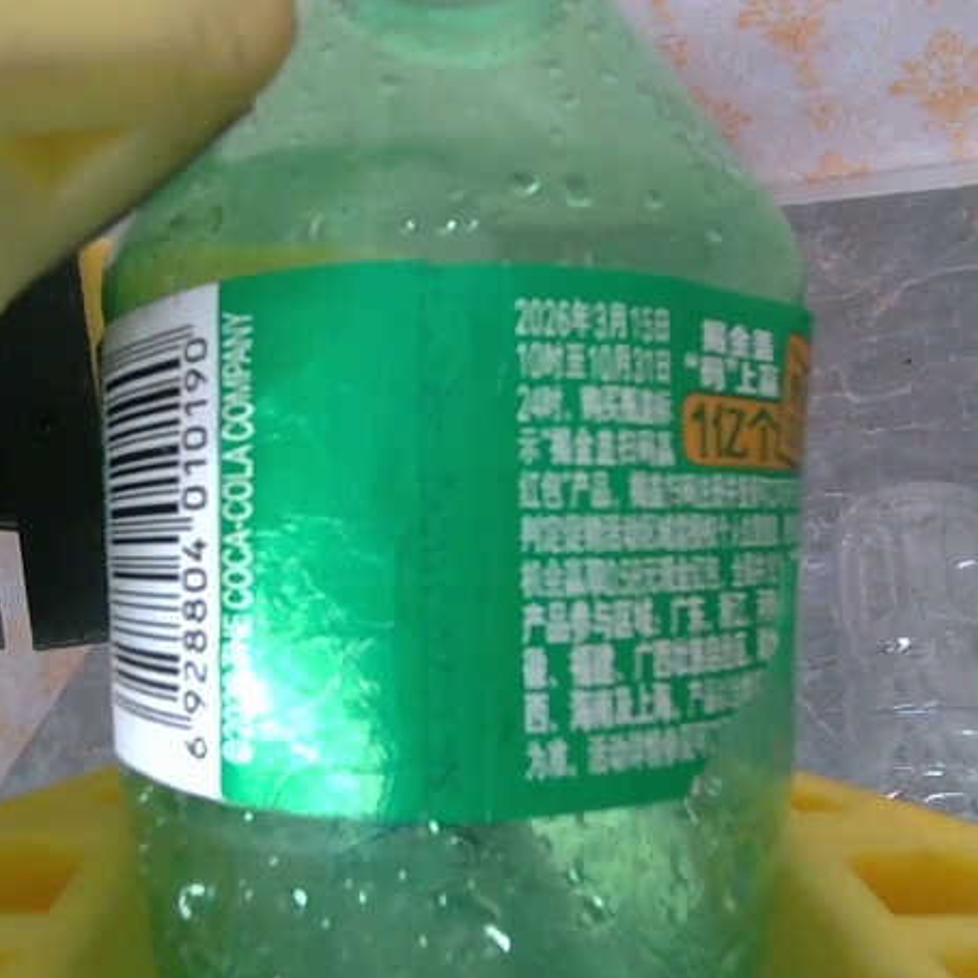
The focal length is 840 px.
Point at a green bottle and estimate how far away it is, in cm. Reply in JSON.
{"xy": [455, 343], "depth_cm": 5.2}
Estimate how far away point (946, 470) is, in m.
0.364
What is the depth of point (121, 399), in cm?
6.3
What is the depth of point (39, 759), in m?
0.619
